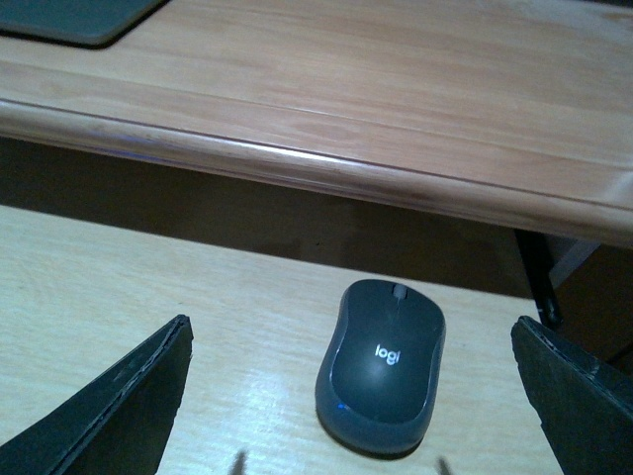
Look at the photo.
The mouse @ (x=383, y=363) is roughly 0.053 meters across.
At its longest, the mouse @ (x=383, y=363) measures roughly 0.084 meters.
